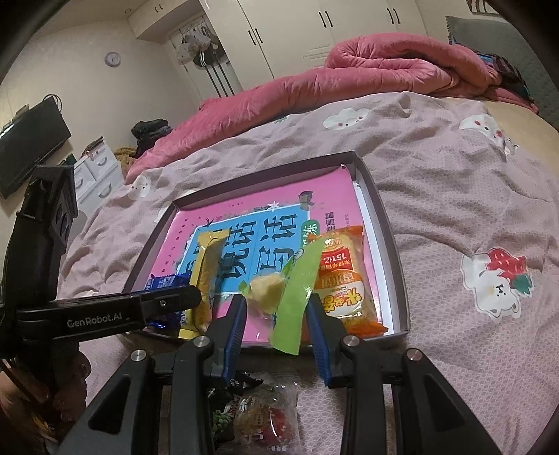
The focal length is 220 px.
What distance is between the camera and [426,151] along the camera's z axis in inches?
8.12

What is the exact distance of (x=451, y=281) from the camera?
0.129m

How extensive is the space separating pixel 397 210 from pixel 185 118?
10.476 ft

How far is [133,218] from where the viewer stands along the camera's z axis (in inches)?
15.86

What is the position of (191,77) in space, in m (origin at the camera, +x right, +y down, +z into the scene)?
(-1.296, -2.528, 2.311)

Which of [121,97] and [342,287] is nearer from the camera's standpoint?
[342,287]

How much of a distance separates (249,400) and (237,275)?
0.411 feet

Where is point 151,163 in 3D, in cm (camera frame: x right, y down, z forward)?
(-43.0, -27.8, 60.7)

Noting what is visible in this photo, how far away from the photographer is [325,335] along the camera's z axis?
0.273ft

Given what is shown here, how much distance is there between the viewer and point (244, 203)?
295 millimetres

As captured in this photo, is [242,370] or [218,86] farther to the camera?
[218,86]

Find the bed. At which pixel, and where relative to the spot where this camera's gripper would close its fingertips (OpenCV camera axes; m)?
[454, 196], offset (0.185, -0.087, 0.034)

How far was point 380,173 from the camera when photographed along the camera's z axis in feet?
0.751

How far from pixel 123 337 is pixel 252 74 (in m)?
2.658

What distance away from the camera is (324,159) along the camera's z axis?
25.8 centimetres

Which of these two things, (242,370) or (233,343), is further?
(242,370)

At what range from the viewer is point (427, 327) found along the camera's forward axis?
11.3 cm

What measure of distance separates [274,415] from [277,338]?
0.050m
